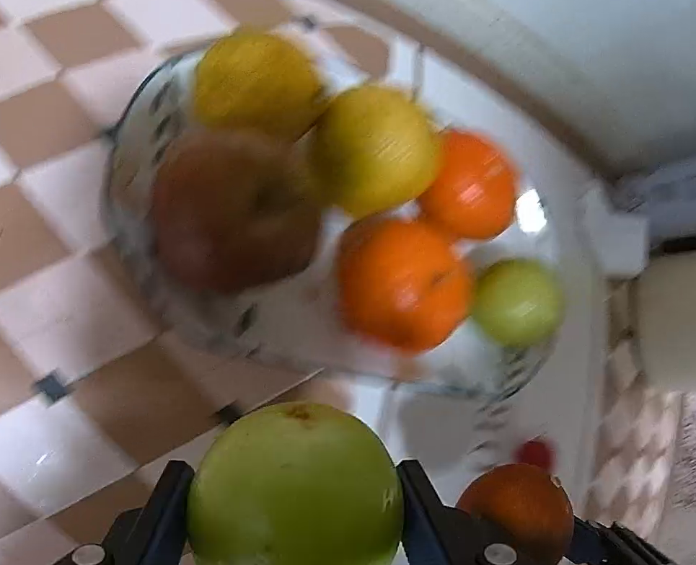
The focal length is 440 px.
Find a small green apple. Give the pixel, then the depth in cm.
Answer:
[517,303], 22.2 cm

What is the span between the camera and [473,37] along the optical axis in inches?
12.19

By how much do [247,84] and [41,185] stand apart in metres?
0.104

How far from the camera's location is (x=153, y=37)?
20.1 centimetres

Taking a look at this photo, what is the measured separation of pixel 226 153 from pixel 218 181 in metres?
0.011

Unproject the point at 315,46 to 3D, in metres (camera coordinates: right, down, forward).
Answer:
(-0.015, -0.150, 0.250)

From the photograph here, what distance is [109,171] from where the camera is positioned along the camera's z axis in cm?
15.5

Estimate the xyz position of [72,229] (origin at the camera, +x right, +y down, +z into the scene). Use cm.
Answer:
(-12.1, -2.8, 17.0)

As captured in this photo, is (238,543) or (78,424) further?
(78,424)

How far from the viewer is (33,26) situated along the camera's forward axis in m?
0.168

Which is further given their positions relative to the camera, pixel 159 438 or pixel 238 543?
pixel 159 438

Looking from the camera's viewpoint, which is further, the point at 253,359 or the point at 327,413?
the point at 253,359

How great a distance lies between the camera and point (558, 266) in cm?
33.4

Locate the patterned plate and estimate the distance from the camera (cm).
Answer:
(207, 331), 16.9 cm

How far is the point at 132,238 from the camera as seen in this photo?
158 mm

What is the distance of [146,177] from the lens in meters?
0.171

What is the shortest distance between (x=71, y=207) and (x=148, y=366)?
8.2 centimetres

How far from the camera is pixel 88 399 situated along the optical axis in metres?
0.162

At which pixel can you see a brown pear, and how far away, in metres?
[236,209], 0.142 metres

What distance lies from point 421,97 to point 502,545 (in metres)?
0.277
